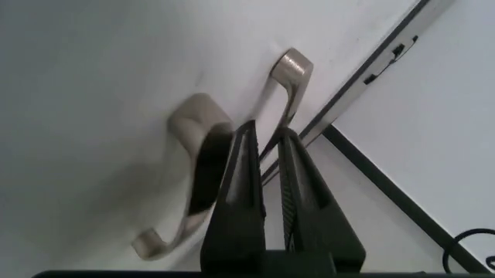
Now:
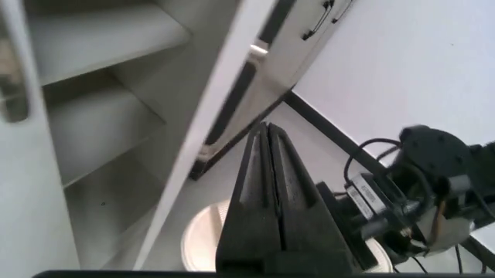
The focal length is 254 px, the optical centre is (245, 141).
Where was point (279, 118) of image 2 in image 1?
[317, 151]
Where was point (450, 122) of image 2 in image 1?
out of view
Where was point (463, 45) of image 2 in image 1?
out of view
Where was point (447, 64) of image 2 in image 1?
out of view
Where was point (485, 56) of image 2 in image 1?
out of view
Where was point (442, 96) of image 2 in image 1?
out of view
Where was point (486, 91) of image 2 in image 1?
out of view
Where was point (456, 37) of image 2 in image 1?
out of view
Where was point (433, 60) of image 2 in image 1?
out of view
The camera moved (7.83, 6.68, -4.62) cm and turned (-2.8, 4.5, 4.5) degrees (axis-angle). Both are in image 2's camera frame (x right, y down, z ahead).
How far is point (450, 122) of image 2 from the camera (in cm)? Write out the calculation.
Same point in image 1: out of view, so can't triangulate
Depth ≈ 94.7 cm
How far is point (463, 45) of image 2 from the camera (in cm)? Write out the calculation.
Same point in image 1: out of view, so can't triangulate
Depth ≈ 83.0 cm
